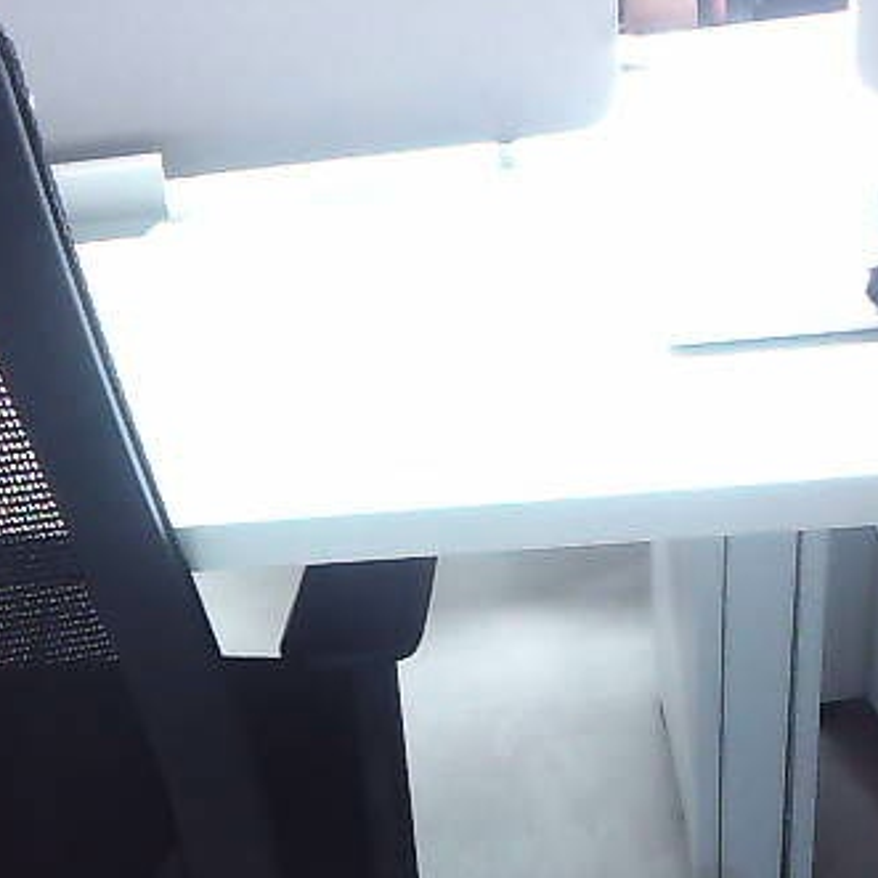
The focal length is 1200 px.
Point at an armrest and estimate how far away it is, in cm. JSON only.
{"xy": [356, 608], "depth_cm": 70.8}
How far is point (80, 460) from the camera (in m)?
0.477
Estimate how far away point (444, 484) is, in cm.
54.9
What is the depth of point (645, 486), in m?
0.520
